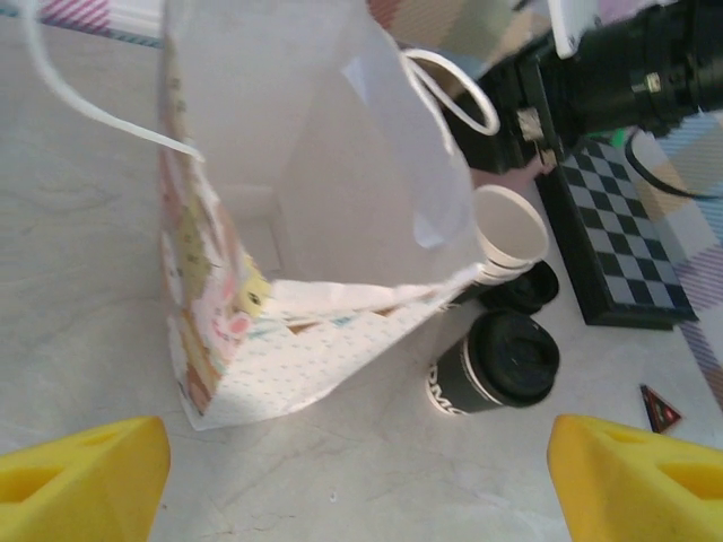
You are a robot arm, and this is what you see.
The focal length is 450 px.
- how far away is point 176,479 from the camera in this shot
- About 34.9 cm from the camera.
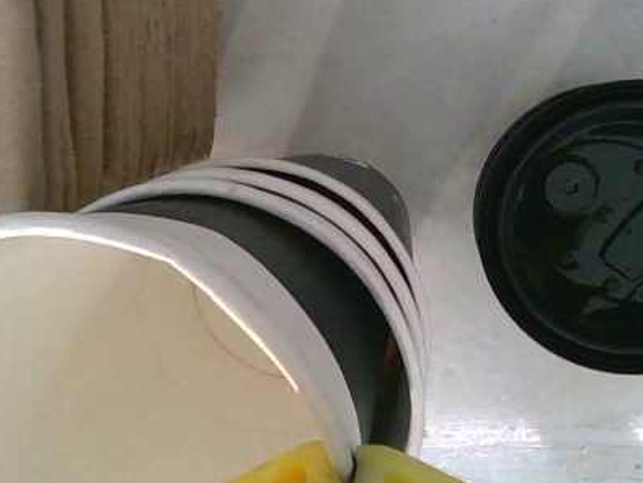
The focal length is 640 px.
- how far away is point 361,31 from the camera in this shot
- About 24.3 cm from the camera.
